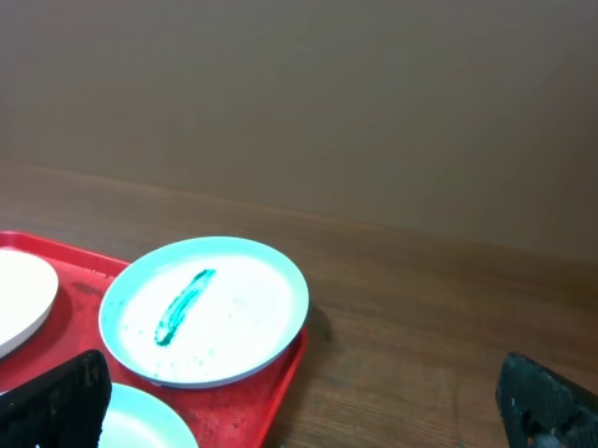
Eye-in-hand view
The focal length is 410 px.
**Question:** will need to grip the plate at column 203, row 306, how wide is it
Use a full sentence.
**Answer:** The width across the plate at column 203, row 306 works out to 0.179 meters.

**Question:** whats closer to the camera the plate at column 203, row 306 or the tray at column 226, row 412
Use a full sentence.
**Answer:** Between the plate at column 203, row 306 and the tray at column 226, row 412, the lens is nearest to the tray.

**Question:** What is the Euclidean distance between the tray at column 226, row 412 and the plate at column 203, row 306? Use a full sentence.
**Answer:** The vector from the tray at column 226, row 412 to the plate at column 203, row 306 has a length of 0.114 meters.

